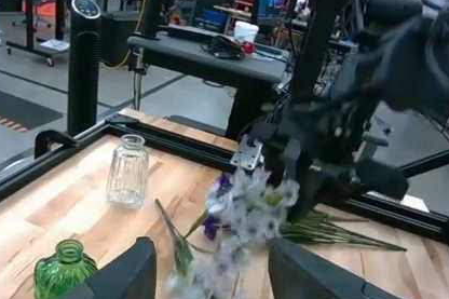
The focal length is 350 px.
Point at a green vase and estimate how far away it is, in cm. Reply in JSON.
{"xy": [65, 269], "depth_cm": 34.9}
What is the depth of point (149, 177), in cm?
65.8
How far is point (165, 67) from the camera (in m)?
1.05
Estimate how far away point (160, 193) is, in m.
0.62
